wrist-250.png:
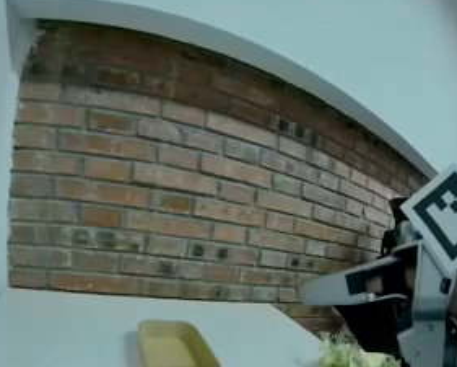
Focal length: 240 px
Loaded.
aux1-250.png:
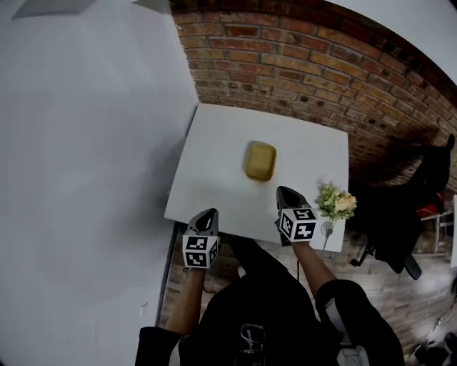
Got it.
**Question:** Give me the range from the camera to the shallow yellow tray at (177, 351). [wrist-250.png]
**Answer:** Roughly 0.364 metres.

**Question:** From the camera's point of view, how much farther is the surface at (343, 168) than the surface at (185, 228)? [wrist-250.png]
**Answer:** About 0.317 metres.

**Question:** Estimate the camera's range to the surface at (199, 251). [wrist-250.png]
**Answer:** About 0.668 metres.

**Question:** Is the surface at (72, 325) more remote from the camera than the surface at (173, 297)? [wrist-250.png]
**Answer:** No.

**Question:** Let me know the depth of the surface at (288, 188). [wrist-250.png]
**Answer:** That's 0.830 metres.

